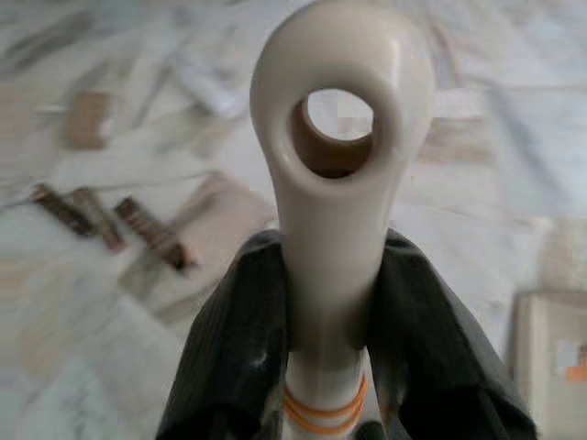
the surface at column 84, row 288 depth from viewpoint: 763mm.
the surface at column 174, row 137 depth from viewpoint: 832mm.
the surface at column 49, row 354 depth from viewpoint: 743mm.
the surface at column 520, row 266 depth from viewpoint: 720mm.
